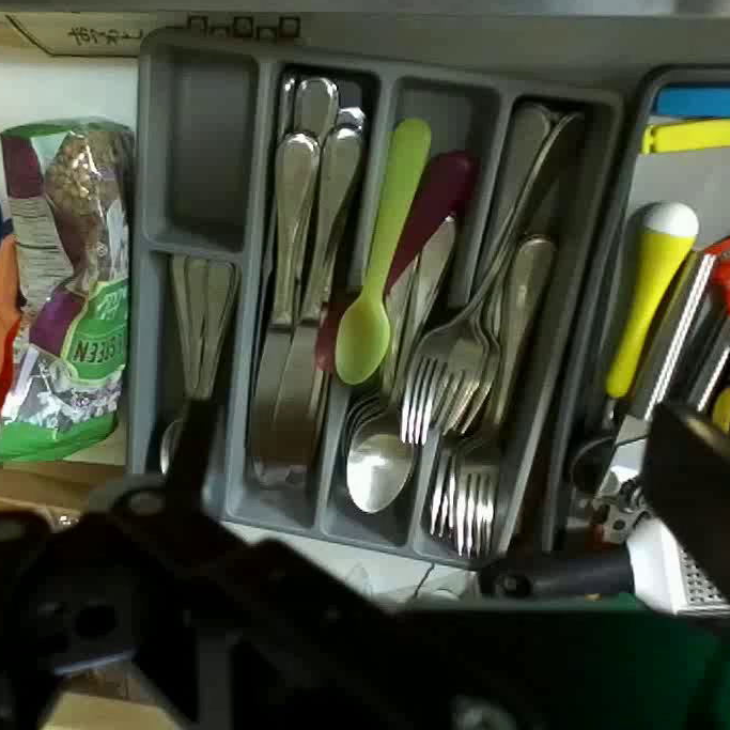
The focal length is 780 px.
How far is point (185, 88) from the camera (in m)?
0.460
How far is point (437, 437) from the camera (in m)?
0.490
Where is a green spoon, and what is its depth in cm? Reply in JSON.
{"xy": [365, 327], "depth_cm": 47.4}
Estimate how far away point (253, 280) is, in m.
0.473
